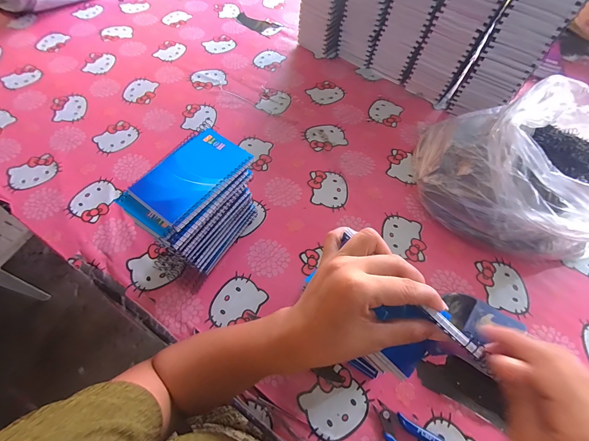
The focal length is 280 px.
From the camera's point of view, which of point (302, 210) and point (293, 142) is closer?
point (302, 210)

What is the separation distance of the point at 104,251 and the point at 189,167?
0.228 meters

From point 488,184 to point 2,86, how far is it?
0.989 m

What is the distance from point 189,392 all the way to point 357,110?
1.938 feet

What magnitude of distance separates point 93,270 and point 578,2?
32.62 inches

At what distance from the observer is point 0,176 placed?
0.509 metres

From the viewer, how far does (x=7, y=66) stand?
63.8 cm

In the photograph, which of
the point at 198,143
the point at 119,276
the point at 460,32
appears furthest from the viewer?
the point at 460,32

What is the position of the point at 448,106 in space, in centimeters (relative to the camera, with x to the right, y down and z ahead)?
(33.6, -25.1, 61.4)

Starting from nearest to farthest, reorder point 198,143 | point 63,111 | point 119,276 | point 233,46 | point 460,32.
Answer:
point 198,143
point 119,276
point 460,32
point 63,111
point 233,46

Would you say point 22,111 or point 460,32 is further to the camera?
point 22,111

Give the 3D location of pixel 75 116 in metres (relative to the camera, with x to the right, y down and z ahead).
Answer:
(-0.464, -0.222, 0.588)

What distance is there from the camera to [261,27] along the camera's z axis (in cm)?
77.1

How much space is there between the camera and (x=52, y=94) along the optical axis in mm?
607

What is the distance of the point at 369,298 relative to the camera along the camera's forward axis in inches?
7.63

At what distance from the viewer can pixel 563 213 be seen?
391 millimetres

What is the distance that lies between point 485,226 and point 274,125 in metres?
0.424

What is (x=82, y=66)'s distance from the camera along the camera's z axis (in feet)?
2.187

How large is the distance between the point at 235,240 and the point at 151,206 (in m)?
0.166

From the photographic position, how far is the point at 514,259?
0.463 m

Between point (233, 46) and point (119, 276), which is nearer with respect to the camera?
point (119, 276)

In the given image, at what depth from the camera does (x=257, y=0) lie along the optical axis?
0.842 metres

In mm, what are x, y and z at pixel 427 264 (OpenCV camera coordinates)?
(215, 71, 458)
